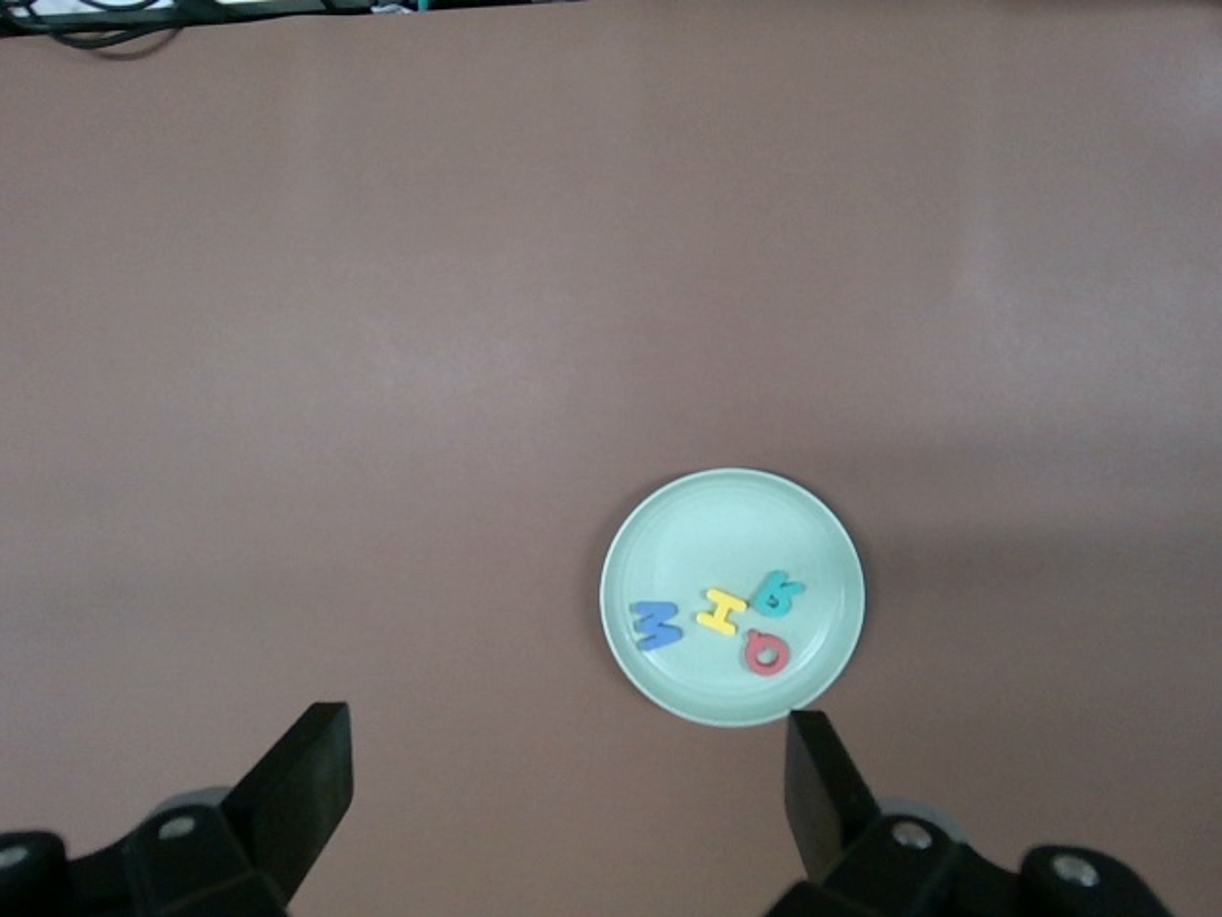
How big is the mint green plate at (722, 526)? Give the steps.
Actual size ≈ 19.9 cm
Edge pixels: (600, 597), (863, 597)
Size in the image = 863 - 600 = 263 px
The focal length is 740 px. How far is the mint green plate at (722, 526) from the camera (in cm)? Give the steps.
Depth = focal length · actual size / size in the image = 740 · 19.9 / 263 = 56.0 cm
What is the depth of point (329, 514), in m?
0.600
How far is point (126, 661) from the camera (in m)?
0.620
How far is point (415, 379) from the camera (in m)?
0.588
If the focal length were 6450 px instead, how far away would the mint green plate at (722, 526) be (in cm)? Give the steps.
Depth = focal length · actual size / size in the image = 6450 · 19.9 / 263 = 488.0 cm
